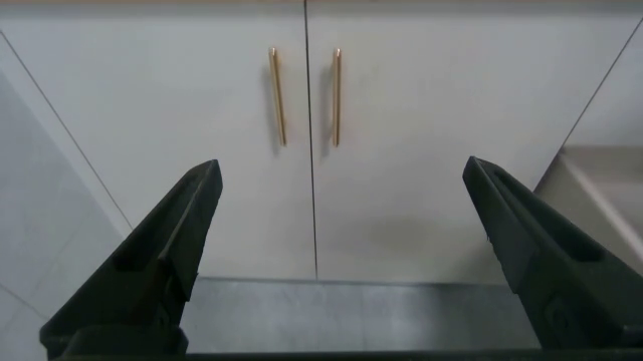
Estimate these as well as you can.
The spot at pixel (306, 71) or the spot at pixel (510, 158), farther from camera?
Probably the spot at pixel (510, 158).
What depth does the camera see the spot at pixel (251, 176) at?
0.575m from the camera.
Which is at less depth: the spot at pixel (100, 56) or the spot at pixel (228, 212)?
the spot at pixel (100, 56)
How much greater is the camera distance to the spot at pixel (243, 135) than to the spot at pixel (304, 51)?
0.098m more distance.
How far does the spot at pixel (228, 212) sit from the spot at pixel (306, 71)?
approx 0.334m
